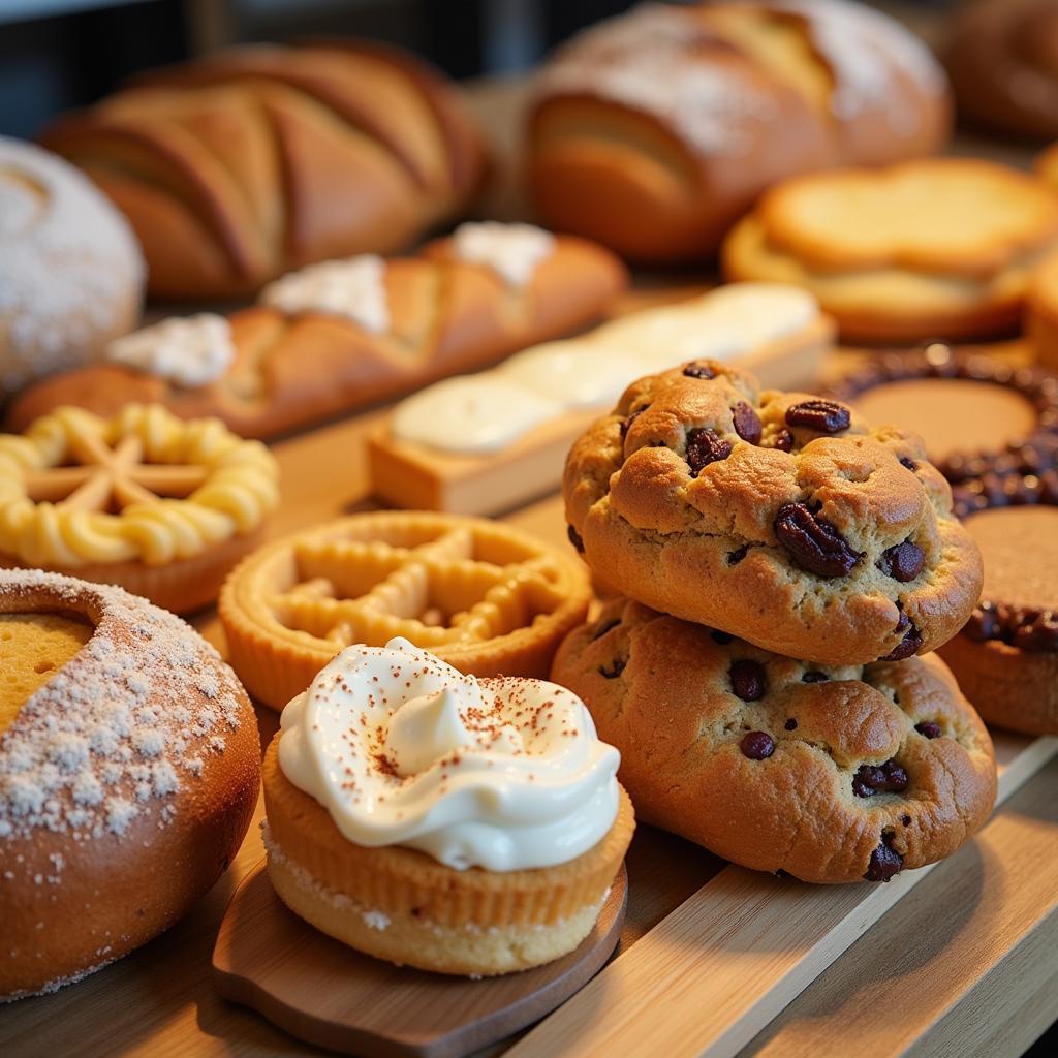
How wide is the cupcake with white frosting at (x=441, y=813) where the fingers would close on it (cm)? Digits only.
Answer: 7.8
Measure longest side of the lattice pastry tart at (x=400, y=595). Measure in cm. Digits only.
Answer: 9.8
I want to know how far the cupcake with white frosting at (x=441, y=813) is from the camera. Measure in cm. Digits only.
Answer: 44.0
